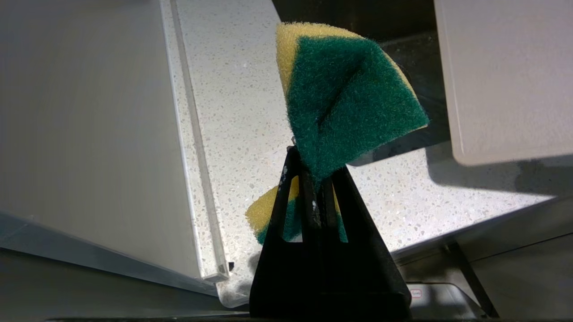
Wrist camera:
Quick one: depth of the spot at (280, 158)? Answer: That's 13.5 in.
